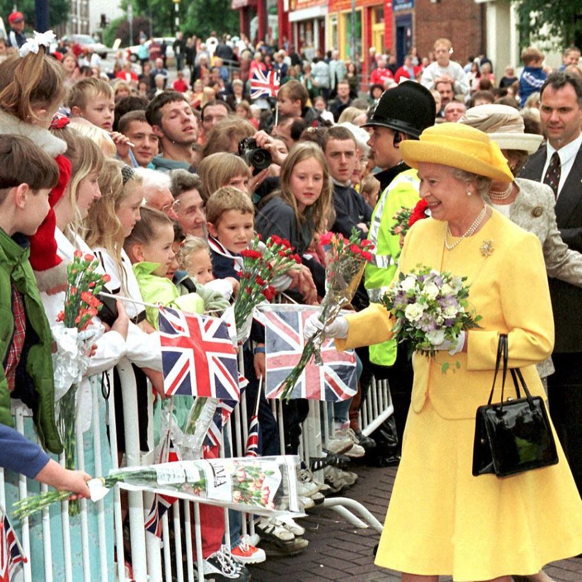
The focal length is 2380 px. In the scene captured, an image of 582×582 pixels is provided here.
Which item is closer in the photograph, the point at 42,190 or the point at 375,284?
the point at 42,190

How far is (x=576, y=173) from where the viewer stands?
12719 mm

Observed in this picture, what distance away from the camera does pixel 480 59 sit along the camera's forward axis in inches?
2788

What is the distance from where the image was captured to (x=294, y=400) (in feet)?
42.3

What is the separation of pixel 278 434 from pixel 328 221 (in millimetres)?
2933

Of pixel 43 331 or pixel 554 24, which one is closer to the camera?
pixel 43 331

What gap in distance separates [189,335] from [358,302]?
19.8 feet

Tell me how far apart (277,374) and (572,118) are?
2.95 m

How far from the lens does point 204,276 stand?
11781 mm

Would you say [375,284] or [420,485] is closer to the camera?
[420,485]

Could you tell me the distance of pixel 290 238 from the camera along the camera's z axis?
46.1 feet

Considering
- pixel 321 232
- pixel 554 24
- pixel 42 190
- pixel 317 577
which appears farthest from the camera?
pixel 554 24

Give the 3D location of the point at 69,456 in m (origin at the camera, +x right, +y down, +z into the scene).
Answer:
(-0.77, 0.57, 8.28)

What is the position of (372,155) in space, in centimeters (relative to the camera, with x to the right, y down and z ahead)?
(64, -107, 1880)

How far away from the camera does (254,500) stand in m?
8.87

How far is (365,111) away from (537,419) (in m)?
18.9

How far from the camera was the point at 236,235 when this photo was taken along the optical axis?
500 inches

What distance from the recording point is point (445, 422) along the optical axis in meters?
9.26

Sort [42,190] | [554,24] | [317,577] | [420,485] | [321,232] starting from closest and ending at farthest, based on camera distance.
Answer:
1. [42,190]
2. [420,485]
3. [317,577]
4. [321,232]
5. [554,24]

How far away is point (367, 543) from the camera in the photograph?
1247 cm

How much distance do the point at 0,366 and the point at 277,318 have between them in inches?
153

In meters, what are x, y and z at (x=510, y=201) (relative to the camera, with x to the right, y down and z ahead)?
(1.05, -0.43, 11.34)

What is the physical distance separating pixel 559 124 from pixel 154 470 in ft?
17.1
